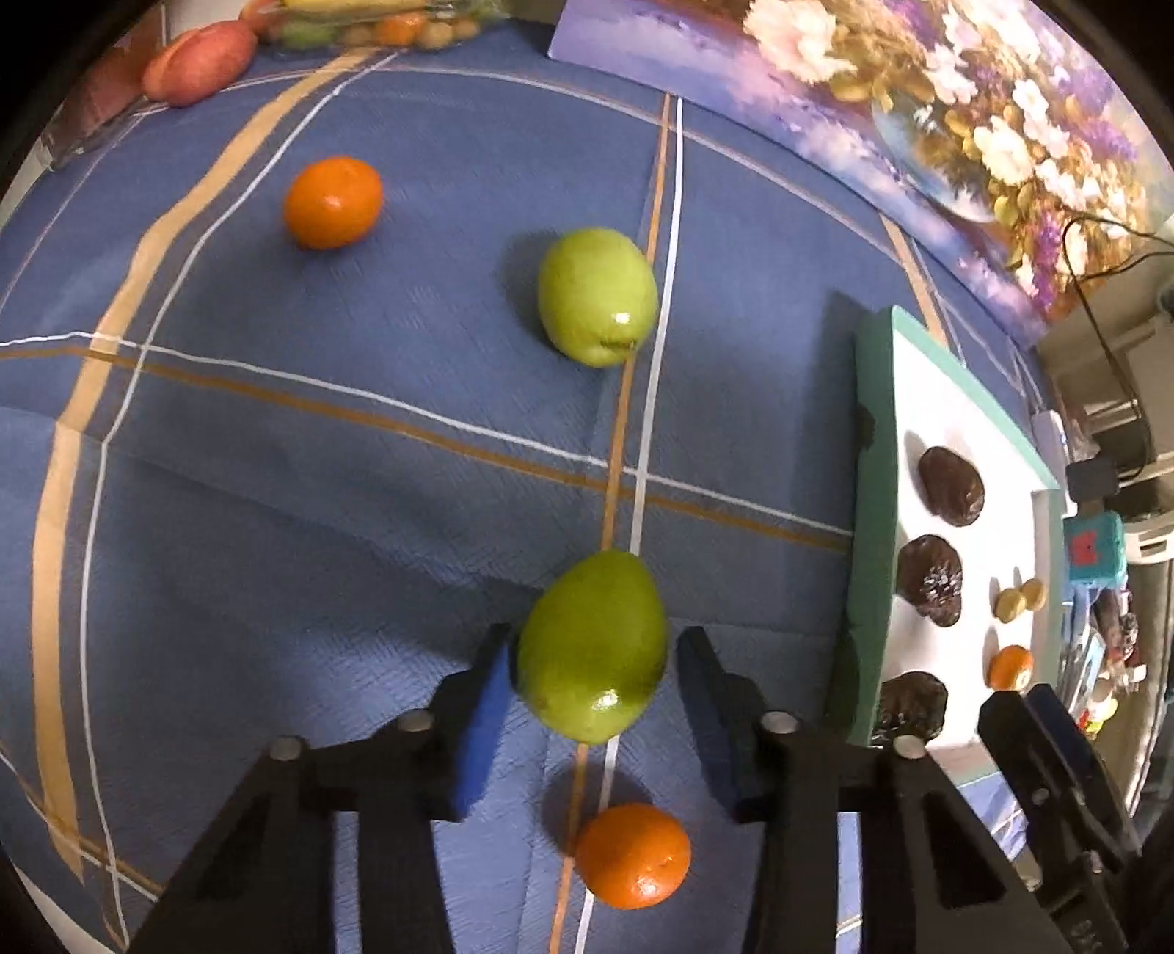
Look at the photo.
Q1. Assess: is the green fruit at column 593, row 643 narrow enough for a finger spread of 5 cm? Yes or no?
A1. Yes.

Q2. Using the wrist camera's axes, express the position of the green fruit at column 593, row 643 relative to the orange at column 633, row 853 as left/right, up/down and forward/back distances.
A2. Left: 1.1 cm, up: 6.5 cm, forward: 0.1 cm.

